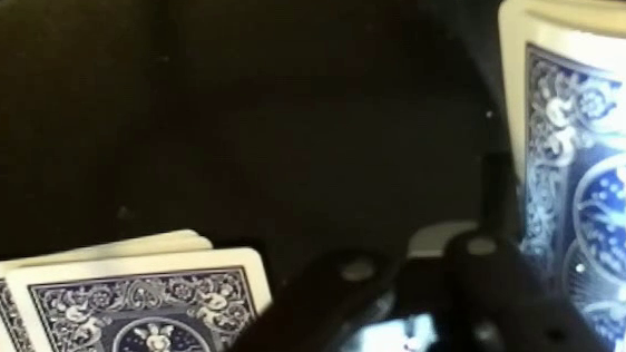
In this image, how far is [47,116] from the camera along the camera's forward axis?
20.3cm

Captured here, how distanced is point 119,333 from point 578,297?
0.417 feet

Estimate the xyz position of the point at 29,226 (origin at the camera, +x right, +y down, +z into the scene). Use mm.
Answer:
(-67, 12, 220)

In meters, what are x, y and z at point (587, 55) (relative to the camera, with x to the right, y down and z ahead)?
(0.045, -0.020, 0.128)

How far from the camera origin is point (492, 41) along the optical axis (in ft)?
0.566

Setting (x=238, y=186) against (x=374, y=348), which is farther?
(x=238, y=186)

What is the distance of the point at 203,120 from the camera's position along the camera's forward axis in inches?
7.72

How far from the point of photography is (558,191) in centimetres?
14.2

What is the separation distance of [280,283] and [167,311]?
0.030 m

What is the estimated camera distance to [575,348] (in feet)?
0.299

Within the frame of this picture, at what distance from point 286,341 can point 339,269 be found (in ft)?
0.053

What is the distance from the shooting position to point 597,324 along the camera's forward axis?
0.149 m

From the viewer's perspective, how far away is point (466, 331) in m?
0.110

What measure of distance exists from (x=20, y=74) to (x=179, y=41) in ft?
0.124

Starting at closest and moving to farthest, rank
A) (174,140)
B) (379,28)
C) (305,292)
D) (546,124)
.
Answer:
(305,292), (546,124), (379,28), (174,140)

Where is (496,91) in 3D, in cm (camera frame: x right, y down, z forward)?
(4.1, -1.9, 17.8)

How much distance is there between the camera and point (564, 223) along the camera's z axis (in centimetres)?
14.4

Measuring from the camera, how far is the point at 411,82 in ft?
0.594

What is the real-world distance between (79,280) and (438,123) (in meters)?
0.100

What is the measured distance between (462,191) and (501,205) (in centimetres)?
5.3

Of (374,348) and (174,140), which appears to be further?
(174,140)

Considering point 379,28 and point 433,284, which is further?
point 379,28

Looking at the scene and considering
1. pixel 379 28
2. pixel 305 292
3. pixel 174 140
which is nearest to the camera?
pixel 305 292
